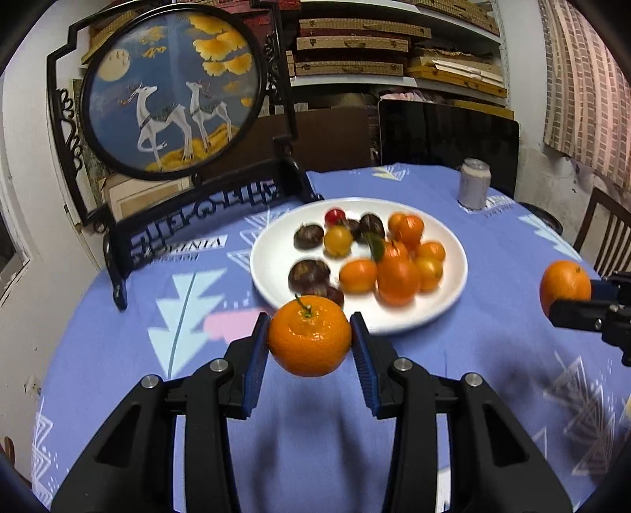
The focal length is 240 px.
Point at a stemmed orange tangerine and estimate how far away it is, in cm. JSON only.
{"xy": [310, 341], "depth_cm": 9.9}
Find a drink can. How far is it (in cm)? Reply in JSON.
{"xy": [474, 182], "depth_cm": 36.5}
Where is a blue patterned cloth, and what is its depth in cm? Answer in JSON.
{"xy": [493, 276], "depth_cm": 25.2}
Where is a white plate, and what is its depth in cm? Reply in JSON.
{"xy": [276, 253], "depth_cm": 30.8}
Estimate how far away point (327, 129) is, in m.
1.01
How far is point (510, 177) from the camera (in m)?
1.06
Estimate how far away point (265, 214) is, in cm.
44.5
